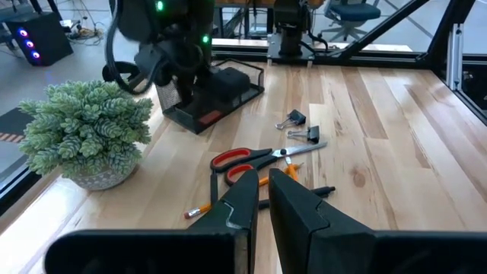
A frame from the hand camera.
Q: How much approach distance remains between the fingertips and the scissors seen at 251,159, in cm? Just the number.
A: 26
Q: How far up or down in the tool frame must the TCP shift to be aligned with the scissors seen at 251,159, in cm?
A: down: 11
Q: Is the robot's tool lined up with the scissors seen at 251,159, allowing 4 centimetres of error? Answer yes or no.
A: no
